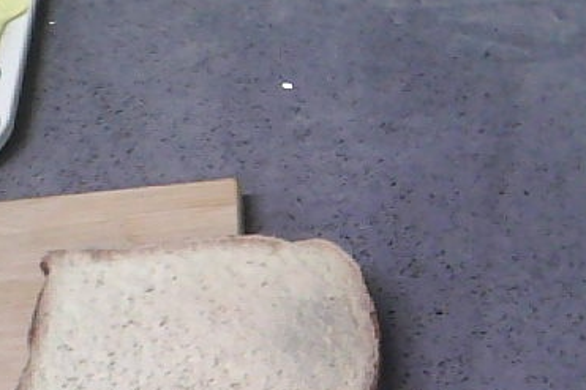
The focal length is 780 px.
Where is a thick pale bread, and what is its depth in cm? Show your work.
Position in the image: (220, 359)
Edge pixels: (21, 381), (379, 352)
Size in pixels = √((379 − 21)² + (381 − 352)²) = 359 px
Physical size ≈ 13.6 cm
Depth = focal length × physical size ÷ size in pixels = 780 × 13.6 ÷ 359 = 29.5 cm
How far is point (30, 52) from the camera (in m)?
0.502
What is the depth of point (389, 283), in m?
0.352
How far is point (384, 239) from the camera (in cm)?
36.9
